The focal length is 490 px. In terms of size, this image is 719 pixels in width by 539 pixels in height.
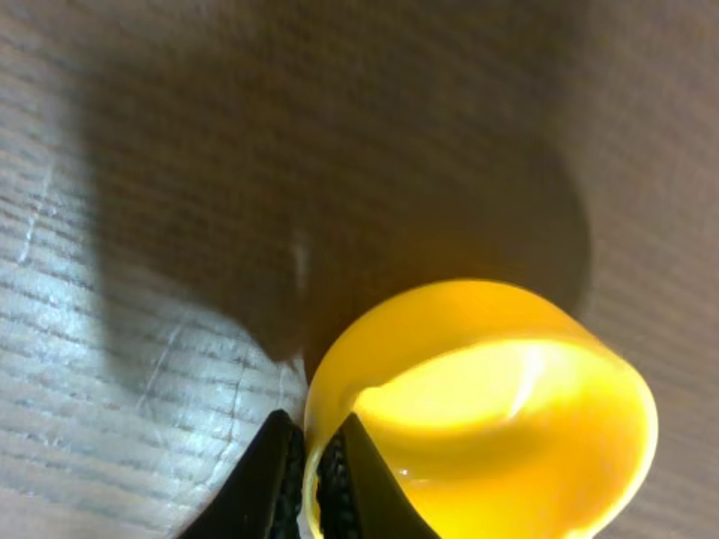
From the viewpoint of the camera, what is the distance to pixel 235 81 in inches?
3.26

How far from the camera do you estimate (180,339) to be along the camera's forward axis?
0.322 feet

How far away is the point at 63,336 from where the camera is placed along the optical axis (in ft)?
0.300

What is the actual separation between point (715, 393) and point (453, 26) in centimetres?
12.6

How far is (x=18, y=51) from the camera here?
7.3cm

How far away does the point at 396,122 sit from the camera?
9.2 centimetres

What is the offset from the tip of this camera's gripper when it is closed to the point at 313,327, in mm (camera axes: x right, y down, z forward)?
(0, -21, 10)

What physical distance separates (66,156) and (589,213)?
106 mm

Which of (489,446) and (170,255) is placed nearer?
(170,255)

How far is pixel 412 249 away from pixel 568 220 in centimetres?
3.6

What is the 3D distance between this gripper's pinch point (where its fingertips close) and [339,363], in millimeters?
16

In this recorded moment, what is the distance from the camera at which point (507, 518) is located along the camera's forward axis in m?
0.113

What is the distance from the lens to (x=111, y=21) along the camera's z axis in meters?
0.075

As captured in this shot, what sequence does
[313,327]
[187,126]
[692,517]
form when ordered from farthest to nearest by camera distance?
[692,517], [313,327], [187,126]

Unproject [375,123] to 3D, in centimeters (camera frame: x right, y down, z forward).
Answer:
(0.3, -2.7, 9.2)

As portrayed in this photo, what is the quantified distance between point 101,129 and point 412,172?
0.058 m

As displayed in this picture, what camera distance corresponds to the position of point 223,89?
8.3 cm

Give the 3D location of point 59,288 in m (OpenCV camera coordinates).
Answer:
(-0.057, 0.004, 0.088)

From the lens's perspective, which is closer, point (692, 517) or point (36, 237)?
point (36, 237)

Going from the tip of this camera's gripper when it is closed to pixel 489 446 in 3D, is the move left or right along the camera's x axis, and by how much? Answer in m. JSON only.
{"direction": "right", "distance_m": 0.039}

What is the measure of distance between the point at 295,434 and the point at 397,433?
0.031 m

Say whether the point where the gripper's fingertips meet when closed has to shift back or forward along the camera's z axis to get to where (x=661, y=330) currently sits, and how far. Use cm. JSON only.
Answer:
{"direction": "forward", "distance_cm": 3.5}

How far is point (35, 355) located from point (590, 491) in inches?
4.78

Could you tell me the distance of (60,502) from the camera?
0.346ft

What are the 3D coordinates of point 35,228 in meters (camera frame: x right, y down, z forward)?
(-0.059, -0.007, 0.083)

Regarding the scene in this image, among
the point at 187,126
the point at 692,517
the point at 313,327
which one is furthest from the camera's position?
the point at 692,517

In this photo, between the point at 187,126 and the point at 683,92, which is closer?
the point at 187,126
